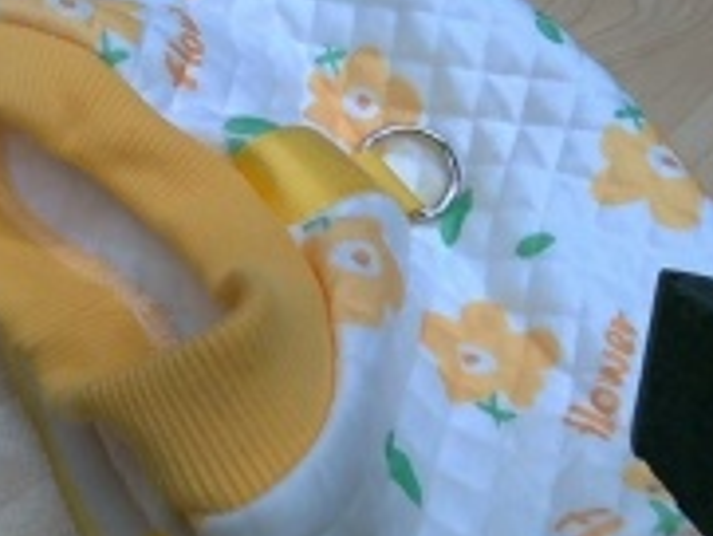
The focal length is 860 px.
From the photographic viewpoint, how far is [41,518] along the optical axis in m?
0.154

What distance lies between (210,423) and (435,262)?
3.62 inches

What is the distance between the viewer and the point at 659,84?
0.259 metres

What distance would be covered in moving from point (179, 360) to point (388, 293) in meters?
0.049

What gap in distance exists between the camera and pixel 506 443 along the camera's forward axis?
0.162 m

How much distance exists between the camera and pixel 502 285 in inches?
7.48

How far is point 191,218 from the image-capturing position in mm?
152

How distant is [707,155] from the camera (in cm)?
24.8

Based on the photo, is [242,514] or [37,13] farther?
[37,13]

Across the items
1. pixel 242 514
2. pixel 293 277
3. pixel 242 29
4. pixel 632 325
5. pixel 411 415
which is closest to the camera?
pixel 242 514

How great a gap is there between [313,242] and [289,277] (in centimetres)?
2.0

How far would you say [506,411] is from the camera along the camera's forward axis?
0.554 feet

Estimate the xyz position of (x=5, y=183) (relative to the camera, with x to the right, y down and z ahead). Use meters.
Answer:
(-0.070, -0.017, 0.163)

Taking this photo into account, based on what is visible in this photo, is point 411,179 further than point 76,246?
Yes

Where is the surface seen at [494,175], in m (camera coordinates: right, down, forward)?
(0.030, -0.021, 0.200)

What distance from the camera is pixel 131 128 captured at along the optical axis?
0.512ft

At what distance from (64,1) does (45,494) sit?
3.75 inches

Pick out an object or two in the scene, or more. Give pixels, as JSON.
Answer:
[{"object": "metal ring", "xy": [415, 175]}]
